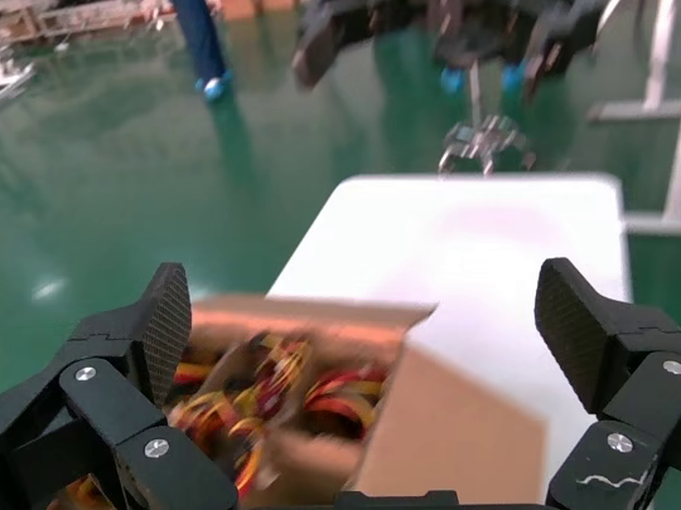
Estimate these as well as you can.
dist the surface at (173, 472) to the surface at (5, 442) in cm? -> 3.4 cm
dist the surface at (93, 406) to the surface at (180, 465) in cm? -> 2.4 cm
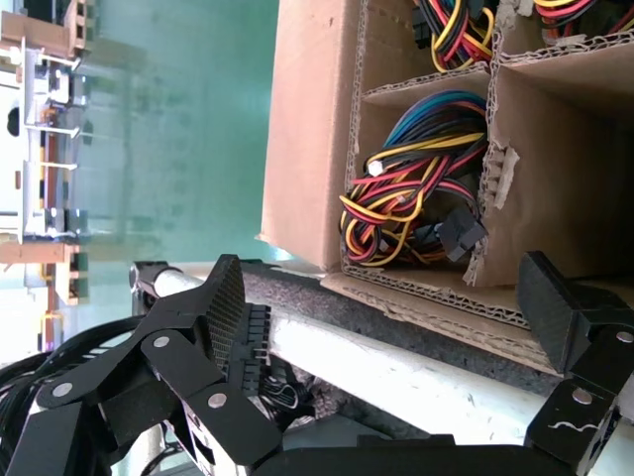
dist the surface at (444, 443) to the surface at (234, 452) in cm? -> 3.6 cm
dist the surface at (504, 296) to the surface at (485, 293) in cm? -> 0.8 cm
